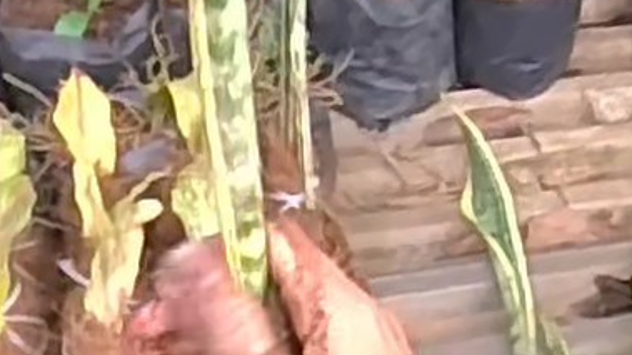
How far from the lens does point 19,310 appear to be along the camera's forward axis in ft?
3.068

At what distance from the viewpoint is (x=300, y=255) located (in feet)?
1.314

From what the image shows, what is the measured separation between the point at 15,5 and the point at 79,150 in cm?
22.3

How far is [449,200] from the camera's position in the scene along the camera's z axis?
111.3 centimetres

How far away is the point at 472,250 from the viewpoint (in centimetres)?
106.5

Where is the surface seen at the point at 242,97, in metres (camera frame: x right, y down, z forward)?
(-0.023, -0.026, 0.387)

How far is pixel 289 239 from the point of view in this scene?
0.402m

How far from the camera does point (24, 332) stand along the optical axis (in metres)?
0.924

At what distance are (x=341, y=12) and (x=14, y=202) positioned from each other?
0.374m

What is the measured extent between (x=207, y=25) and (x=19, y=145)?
603 mm

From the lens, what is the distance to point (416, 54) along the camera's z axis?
110.9 centimetres

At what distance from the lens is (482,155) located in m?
1.108

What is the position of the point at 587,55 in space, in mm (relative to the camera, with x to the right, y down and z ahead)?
(282, -126, 1234)

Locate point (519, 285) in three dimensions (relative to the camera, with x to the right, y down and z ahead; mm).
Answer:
(172, 92, 1010)

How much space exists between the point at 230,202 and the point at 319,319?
4.7cm

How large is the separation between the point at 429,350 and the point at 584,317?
0.143 m

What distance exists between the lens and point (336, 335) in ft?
1.251

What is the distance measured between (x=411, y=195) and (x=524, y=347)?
0.701 ft
